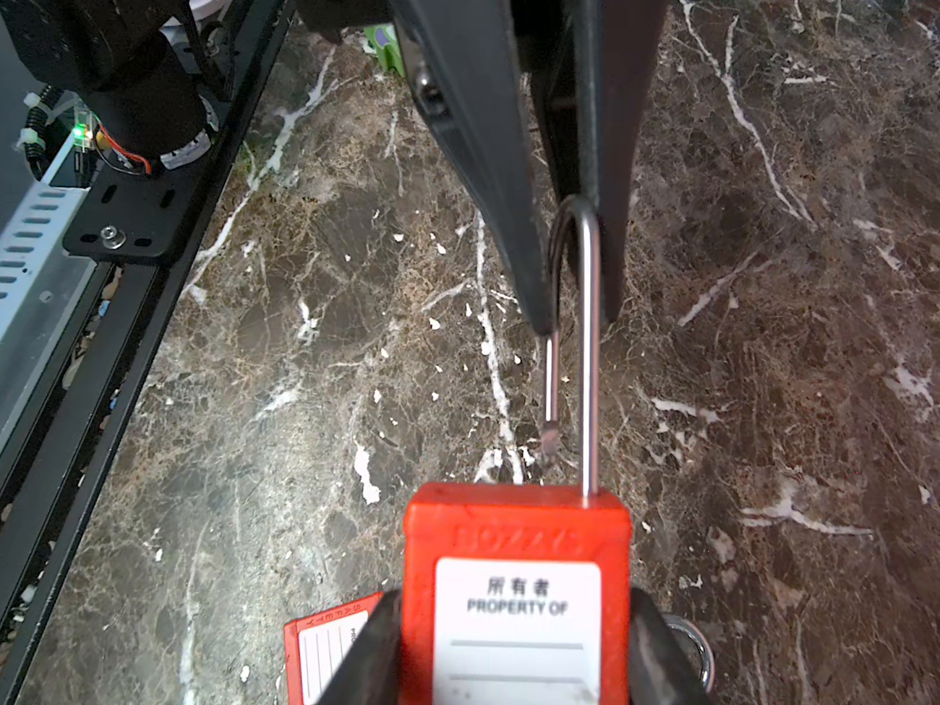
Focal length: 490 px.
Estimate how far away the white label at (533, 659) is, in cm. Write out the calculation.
Actual span ~ 2.7 cm
Edge pixels: (434, 657), (600, 661)
Apparent span = sqrt((600 - 434)**2 + (661 - 657)**2) = 166 px
Distance = focal length * actual span / apparent span = 490 * 2.7 / 166 = 8.0 cm
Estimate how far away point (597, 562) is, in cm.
8.2
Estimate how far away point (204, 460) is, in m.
0.268
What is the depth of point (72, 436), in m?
0.271
